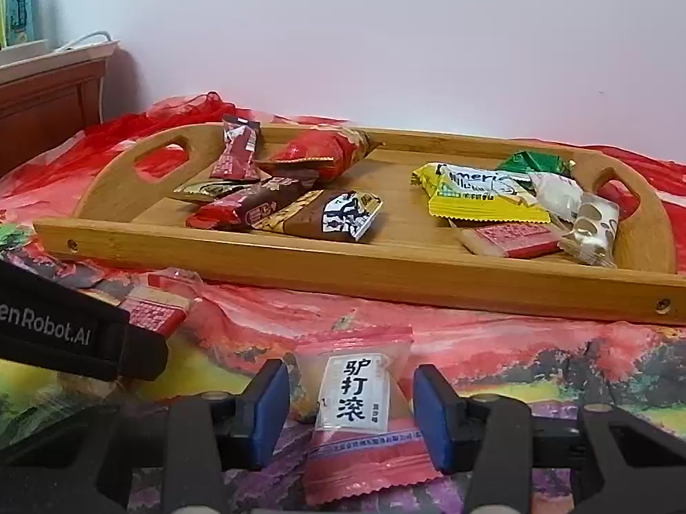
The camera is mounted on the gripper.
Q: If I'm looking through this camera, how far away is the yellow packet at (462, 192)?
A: Approximately 0.310 meters.
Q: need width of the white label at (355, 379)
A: Approximately 0.023 meters.
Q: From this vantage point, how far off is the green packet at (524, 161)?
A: Approximately 0.368 meters.
